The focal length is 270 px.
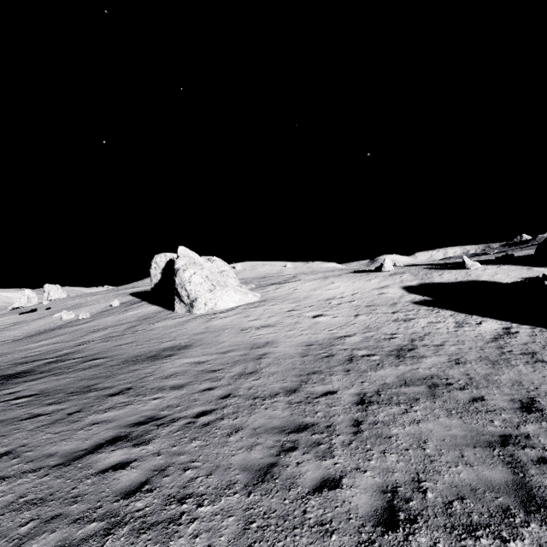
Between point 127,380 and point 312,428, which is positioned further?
point 127,380

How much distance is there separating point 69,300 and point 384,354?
3096 inches

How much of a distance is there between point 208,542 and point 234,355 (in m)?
9.85

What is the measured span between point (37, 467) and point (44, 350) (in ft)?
66.2

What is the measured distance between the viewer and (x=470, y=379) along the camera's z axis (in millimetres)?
9312

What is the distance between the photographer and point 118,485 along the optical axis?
15.9ft

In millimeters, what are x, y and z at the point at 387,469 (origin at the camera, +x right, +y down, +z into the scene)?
(2053, 3530, 4922)

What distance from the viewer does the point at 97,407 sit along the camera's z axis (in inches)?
336

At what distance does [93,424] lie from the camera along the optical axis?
7434 mm

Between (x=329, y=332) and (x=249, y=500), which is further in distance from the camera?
(x=329, y=332)

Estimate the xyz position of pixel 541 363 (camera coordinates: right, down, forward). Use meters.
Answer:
(10.41, 3.50, 10.62)

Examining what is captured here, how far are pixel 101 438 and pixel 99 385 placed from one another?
4909 millimetres

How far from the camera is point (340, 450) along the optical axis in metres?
5.57

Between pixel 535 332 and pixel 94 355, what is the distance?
2556 centimetres

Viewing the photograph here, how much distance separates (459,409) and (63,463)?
30.6ft

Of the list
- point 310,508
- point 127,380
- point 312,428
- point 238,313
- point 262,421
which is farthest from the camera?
point 238,313

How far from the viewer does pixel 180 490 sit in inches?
182

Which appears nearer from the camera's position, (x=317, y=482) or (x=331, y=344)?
(x=317, y=482)

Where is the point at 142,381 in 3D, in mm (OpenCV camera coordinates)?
(-5142, 4237, 10719)

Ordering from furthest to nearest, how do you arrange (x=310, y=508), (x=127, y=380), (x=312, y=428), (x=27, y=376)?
1. (x=27, y=376)
2. (x=127, y=380)
3. (x=312, y=428)
4. (x=310, y=508)

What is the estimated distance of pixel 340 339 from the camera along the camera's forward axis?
15.4 metres

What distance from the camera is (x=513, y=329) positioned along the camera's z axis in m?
16.1

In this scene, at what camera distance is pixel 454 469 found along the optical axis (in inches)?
191
